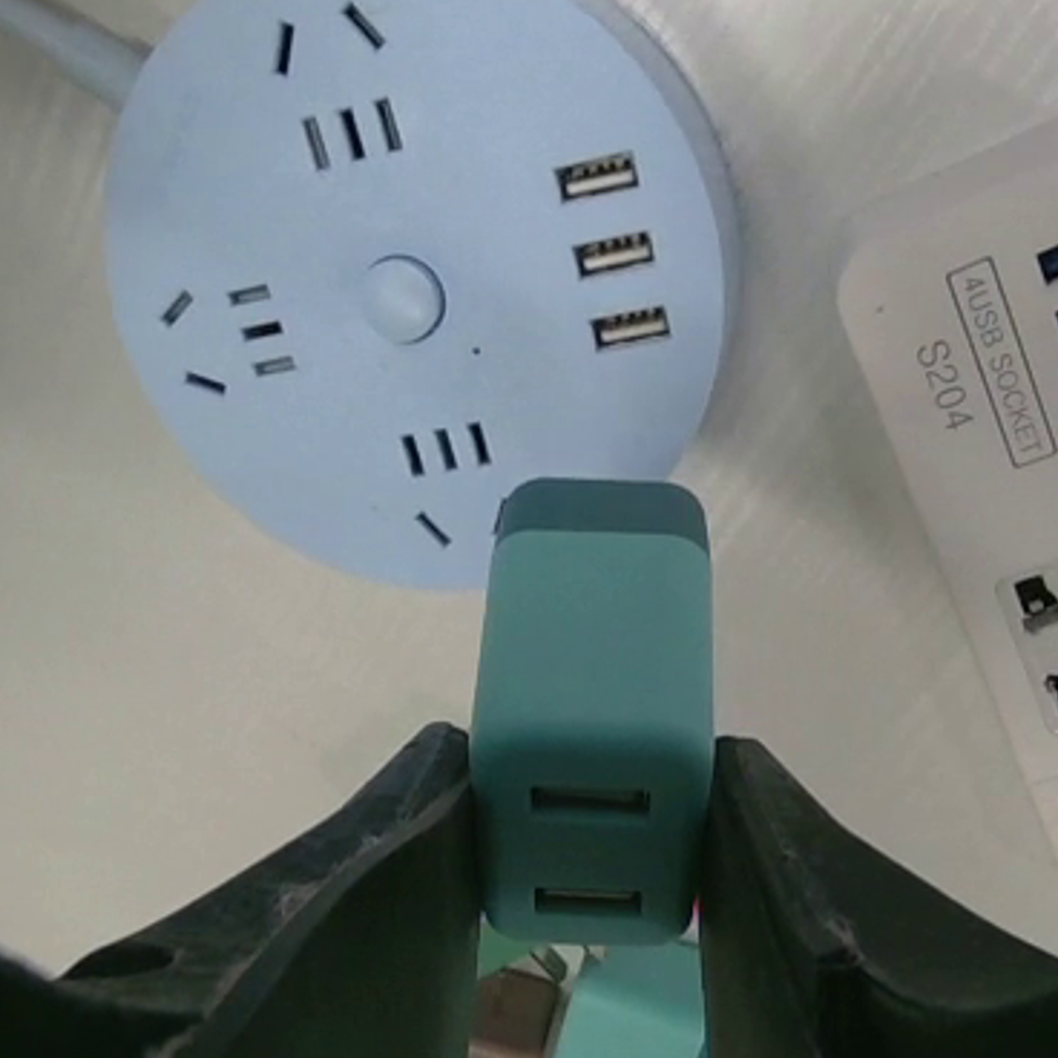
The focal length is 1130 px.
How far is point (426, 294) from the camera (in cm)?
18.4
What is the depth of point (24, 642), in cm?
27.1
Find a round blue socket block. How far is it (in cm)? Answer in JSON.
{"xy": [424, 202], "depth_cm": 17.8}
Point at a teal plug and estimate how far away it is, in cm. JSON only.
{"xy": [596, 662], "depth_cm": 12.2}
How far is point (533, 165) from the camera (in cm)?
17.3
